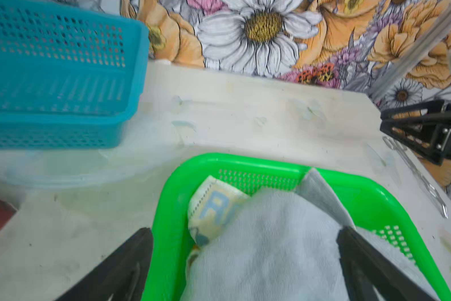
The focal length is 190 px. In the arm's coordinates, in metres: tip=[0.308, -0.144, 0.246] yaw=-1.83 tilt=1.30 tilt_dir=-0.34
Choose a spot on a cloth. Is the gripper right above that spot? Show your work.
Cloth: pixel (271, 262)
Where the gripper would land: (198, 299)
Error right in the picture ≈ 0.071 m
Error up in the picture ≈ 0.027 m
Picture right, in the arm's axes = (cos(yaw), sin(yaw)) = (cos(-1.83), sin(-1.83)) = (-0.256, -0.967)
Picture up, in the arm's axes = (-sin(yaw), cos(yaw)) = (0.967, -0.256)
Move = error right × picture right + error up × picture up = 0.071 × (-0.256, -0.967) + 0.027 × (0.967, -0.256) = (0.008, -0.076) m
Target = tip + move = (0.308, -0.144) + (0.008, -0.076) = (0.316, -0.220) m
Distance to move = √(0.008² + (-0.076)²) = 0.076 m
Lined up (within 0.02 m)? 0.076 ≥ 0.02, so no
